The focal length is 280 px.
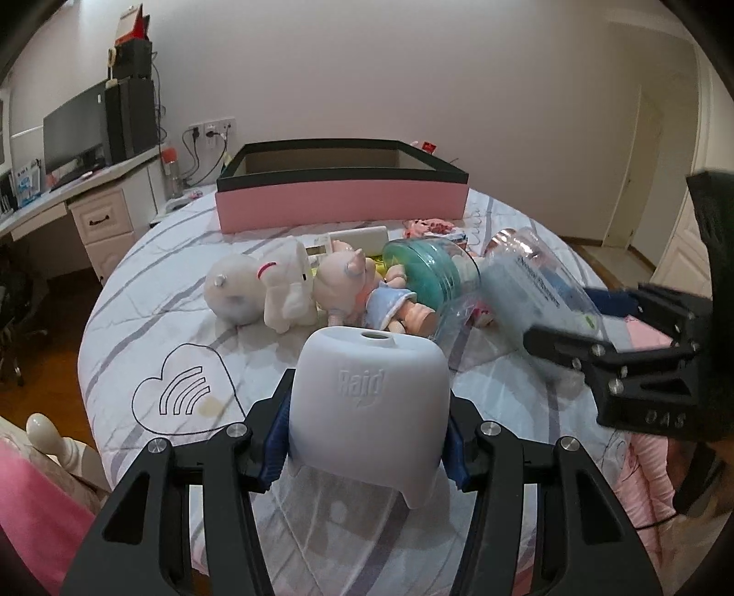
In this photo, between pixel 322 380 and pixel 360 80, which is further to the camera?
pixel 360 80

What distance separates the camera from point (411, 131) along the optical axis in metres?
1.305

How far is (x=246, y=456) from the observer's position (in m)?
0.066

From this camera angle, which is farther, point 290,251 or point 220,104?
point 220,104

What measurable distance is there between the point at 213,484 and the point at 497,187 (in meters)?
2.021

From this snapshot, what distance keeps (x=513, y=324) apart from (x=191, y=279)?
0.225 m

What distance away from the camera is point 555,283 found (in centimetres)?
13.0

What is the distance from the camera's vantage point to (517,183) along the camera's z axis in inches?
64.65

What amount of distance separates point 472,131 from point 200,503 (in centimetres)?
182.9

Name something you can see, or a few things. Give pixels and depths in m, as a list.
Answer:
- upright white Raid plug-in (371,404): 0.075 m

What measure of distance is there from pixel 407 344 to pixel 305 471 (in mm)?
69

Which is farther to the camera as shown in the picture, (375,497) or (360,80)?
(360,80)

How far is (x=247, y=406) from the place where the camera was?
120 mm

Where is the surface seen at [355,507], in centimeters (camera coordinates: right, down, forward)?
(-0.2, 8.0, 8.9)

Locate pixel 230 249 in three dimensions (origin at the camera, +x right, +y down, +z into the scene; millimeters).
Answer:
(-114, -47, 229)

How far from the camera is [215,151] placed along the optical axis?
3.626 ft

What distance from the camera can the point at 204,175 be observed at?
45.98 inches

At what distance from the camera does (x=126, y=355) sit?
0.129 meters
